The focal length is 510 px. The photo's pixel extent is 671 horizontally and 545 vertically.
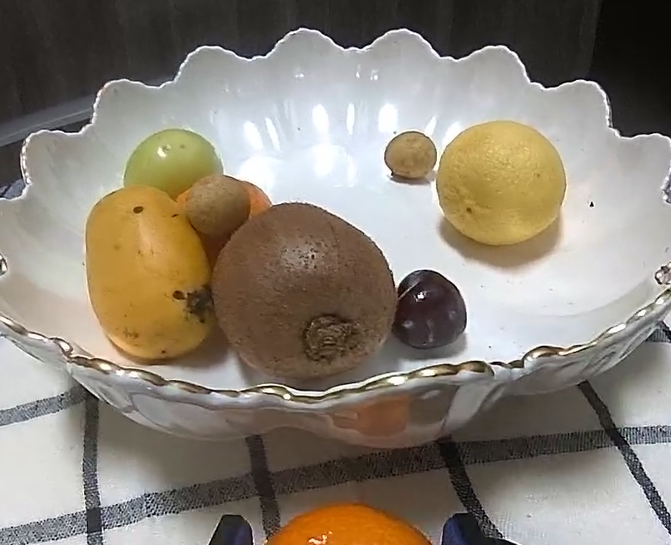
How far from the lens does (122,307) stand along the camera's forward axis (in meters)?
0.15

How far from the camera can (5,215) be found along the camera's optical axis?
0.571 ft

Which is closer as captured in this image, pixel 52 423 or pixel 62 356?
pixel 62 356

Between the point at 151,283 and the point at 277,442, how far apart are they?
65mm

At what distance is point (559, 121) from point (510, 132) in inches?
2.64

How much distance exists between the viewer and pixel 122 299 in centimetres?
15.2

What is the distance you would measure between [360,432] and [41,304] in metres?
0.12

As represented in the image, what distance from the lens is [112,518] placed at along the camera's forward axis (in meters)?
0.14

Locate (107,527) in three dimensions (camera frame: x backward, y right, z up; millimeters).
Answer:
(-135, -73, -76)

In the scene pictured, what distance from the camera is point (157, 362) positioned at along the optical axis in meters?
0.16

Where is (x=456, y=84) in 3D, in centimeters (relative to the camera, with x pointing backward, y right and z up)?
(-28.7, 6.9, 11.5)

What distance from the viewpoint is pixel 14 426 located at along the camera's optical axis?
166 millimetres

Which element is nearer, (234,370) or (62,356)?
(62,356)

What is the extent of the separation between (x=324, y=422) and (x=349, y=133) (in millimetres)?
226

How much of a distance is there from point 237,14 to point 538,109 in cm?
53.1

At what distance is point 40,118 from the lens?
2.199ft

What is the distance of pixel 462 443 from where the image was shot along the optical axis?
156 mm

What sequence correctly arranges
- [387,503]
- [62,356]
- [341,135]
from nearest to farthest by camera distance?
[62,356] → [387,503] → [341,135]

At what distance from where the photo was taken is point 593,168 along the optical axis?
22.3cm

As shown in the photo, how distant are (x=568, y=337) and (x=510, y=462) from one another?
0.04 m

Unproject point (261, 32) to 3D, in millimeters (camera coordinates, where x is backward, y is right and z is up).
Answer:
(-666, -102, 345)

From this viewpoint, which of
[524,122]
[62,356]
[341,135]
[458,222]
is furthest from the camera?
[341,135]

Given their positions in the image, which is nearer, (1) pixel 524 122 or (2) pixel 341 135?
(1) pixel 524 122
